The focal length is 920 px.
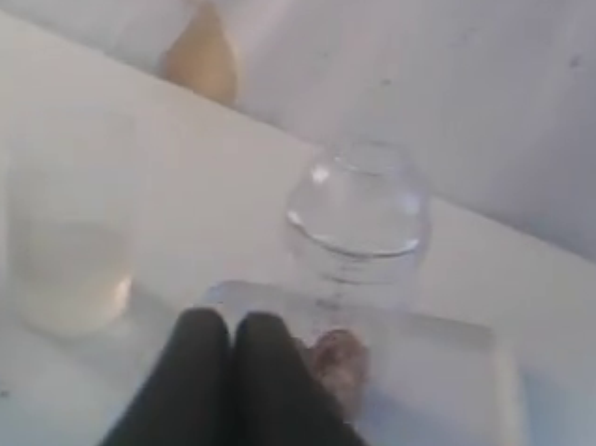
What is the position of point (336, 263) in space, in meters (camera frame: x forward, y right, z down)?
(0.543, 0.022, 0.023)

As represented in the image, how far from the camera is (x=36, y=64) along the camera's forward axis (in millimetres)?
1060

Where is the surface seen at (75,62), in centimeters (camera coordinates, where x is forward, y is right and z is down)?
(107.9, -26.5, -19.1)

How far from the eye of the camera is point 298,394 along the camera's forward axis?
95 millimetres

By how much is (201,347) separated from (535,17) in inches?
29.59

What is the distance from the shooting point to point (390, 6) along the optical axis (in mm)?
867

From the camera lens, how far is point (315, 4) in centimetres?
90.8

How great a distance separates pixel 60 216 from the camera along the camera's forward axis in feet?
2.061

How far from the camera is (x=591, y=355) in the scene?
0.749 meters

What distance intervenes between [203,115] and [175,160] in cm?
10.7

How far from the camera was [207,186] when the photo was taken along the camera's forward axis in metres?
0.880

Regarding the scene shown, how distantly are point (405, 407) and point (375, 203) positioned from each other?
0.637 ft

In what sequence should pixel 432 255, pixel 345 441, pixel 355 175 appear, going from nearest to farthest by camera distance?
pixel 345 441 → pixel 355 175 → pixel 432 255

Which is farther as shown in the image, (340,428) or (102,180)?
(102,180)

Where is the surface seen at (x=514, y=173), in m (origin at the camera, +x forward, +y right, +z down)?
(0.873, 0.199, -0.047)

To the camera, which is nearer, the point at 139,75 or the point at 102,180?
the point at 102,180

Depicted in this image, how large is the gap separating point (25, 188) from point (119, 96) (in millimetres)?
411

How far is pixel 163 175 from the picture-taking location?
2.917 ft

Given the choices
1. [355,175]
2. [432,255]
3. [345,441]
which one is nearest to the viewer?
[345,441]

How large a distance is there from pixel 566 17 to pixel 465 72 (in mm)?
104

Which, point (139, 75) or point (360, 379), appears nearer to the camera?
point (360, 379)

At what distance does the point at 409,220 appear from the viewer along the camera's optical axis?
0.545 m

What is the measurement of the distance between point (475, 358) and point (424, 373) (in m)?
0.048
